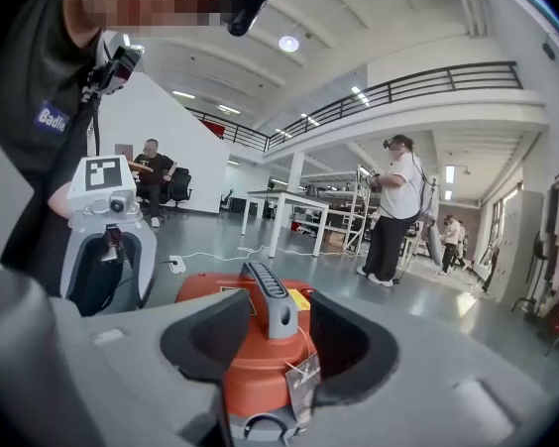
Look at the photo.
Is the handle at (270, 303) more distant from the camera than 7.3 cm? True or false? True
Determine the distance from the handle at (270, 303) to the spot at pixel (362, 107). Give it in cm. Approximately 411.1 cm
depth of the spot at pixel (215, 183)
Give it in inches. Approximately 152.5 in
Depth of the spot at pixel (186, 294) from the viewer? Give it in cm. Approximately 16.3 cm
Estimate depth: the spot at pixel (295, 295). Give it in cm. Approximately 23.8 cm
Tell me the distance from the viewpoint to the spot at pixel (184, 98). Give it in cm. Approximately 519.3 cm
